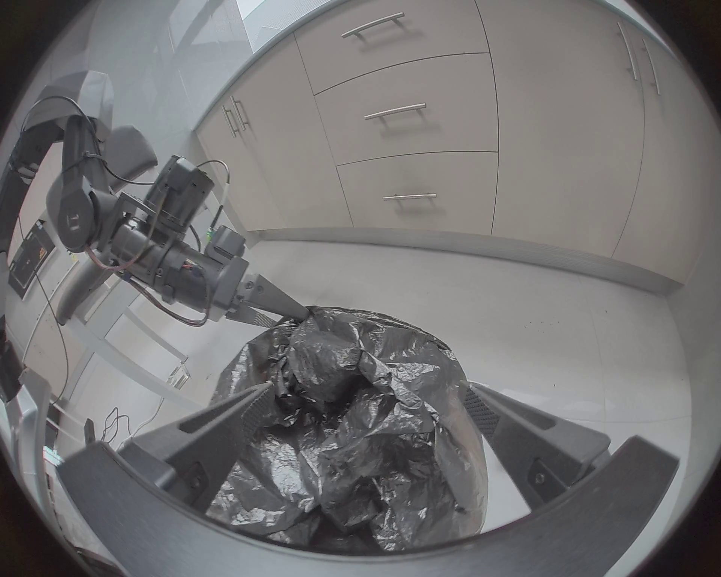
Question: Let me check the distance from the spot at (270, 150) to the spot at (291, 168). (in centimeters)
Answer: 11.9 centimeters

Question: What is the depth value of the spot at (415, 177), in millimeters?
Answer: 459 millimeters

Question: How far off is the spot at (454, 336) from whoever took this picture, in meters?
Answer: 0.410 meters

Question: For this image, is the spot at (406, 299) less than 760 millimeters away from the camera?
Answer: Yes

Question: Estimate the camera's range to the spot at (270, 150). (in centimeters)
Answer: 58.3 centimeters

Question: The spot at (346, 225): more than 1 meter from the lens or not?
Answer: No

